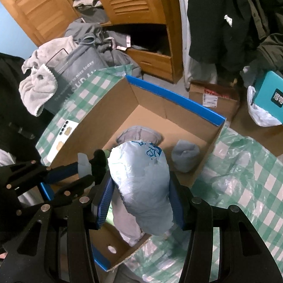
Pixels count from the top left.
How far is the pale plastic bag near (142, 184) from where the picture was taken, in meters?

0.097

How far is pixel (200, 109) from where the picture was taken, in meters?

0.197

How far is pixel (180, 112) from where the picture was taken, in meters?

0.251

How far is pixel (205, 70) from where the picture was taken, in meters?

0.572

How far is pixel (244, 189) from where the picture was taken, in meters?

0.206

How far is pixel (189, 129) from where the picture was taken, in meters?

0.283

